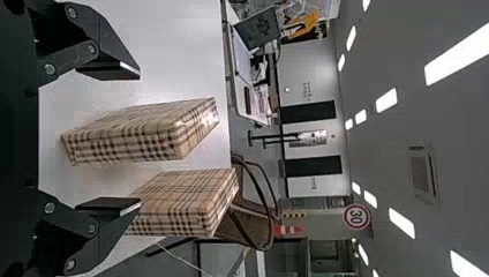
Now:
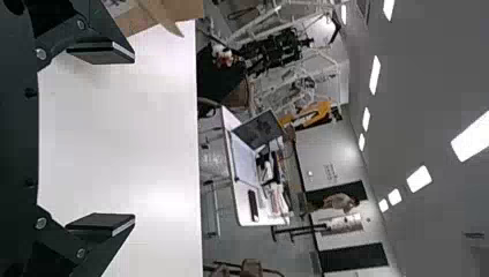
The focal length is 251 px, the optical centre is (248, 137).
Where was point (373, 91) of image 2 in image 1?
[365, 7]
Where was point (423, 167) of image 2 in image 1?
[393, 90]
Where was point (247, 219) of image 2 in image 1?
[243, 111]
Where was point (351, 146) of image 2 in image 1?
[330, 65]
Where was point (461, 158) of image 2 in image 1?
[428, 82]
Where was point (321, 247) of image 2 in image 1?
[287, 156]
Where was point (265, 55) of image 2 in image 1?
out of view
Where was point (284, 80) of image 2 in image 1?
out of view
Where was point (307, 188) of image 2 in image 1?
[282, 104]
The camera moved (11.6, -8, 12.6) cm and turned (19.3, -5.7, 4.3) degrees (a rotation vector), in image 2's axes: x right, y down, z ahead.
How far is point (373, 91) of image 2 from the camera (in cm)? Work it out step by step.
Match in image 1: (365, 7)
Lens distortion: small
With the camera's turn undone = (365, 7) rotated by (-19.3, 5.7, -4.3) degrees = (375, 89)
Parallax in x = 375 - 373 = 2 px, too small to triangulate
Estimated depth ≈ 594.3 cm
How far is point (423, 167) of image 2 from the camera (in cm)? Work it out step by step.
Match in image 1: (393, 90)
Lens distortion: small
With the camera's turn undone = (393, 90) rotated by (-19.3, 5.7, -4.3) degrees = (425, 163)
Parallax in y = 163 - 167 = -4 px, too small to triangulate
Estimated depth ≈ 415.8 cm
